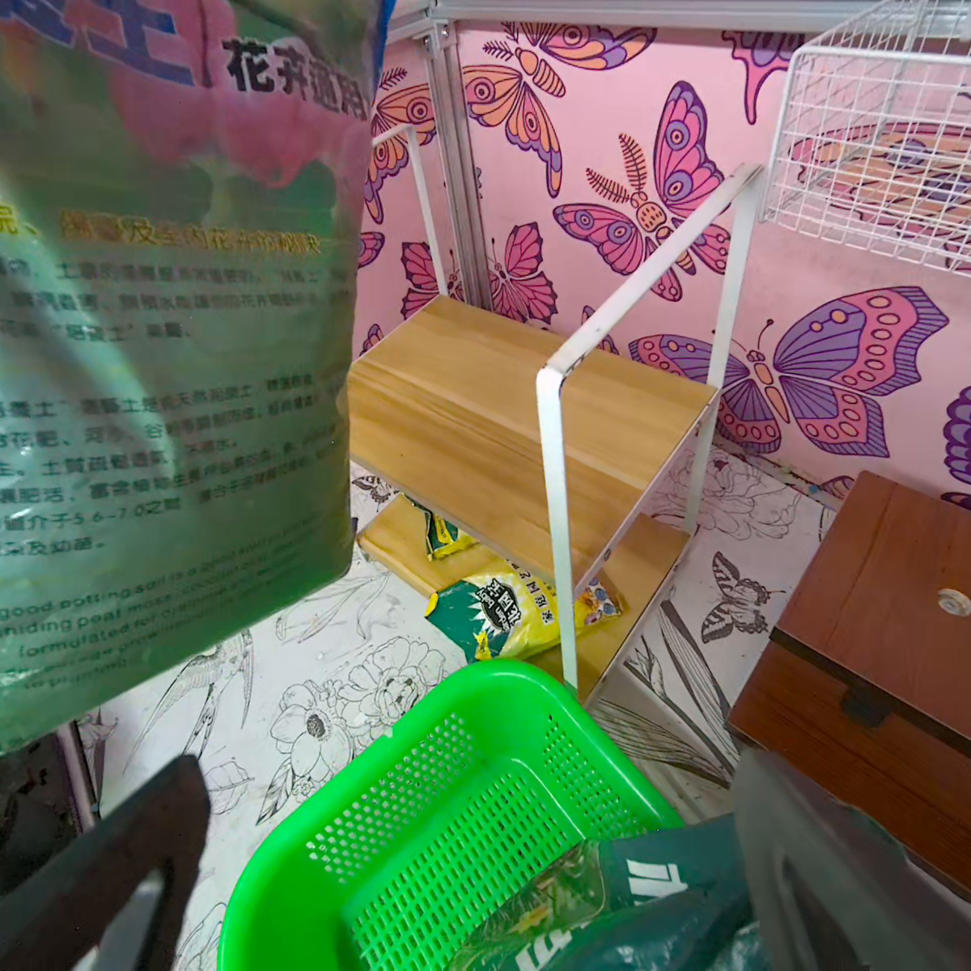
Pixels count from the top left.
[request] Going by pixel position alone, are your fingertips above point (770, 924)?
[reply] Yes.
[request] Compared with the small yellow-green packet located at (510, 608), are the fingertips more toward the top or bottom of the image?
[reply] The fingertips are closer to the bottom edge than the small yellow-green packet located at (510, 608).
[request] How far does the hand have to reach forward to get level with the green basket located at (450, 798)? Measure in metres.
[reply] Approximately 0.227 metres.
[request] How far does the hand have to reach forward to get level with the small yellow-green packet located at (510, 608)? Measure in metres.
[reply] Approximately 0.316 metres.
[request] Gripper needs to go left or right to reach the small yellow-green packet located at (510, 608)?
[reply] Right, as far as I can tell.
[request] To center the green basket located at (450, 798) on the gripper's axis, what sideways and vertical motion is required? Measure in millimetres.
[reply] The alignment correction needed for the green basket located at (450, 798) in the gripper's frame is 22 millimetres to the left and 331 millimetres down.
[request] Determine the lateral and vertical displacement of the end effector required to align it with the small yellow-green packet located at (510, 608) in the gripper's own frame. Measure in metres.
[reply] It's 0.029 metres to the right and 0.222 metres down.
